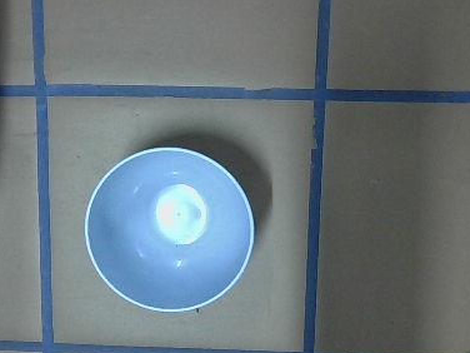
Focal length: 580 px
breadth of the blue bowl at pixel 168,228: 5.2 inches.
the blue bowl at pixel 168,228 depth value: 19.3 inches.
